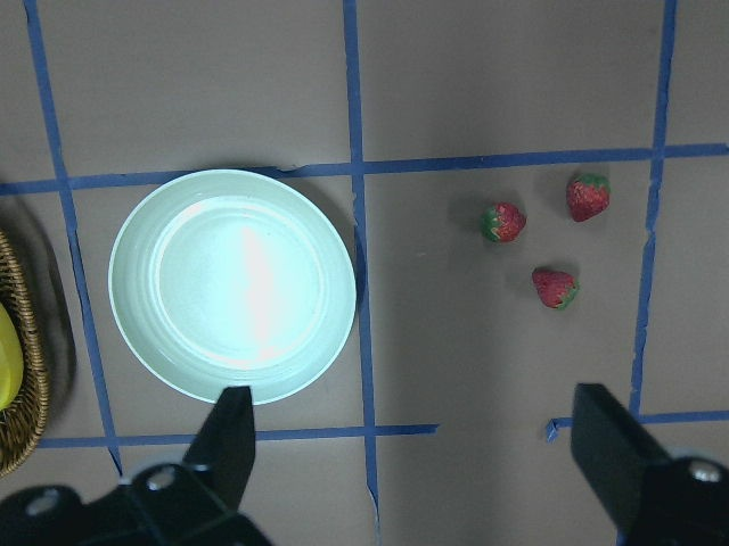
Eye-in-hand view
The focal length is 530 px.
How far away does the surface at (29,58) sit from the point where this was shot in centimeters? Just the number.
40.4

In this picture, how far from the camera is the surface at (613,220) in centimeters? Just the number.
43.4

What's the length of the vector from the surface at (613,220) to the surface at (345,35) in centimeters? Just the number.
25.8

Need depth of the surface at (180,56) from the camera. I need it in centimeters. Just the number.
40.3

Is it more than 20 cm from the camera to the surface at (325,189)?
Yep

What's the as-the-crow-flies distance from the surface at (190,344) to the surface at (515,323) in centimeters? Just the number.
27.8

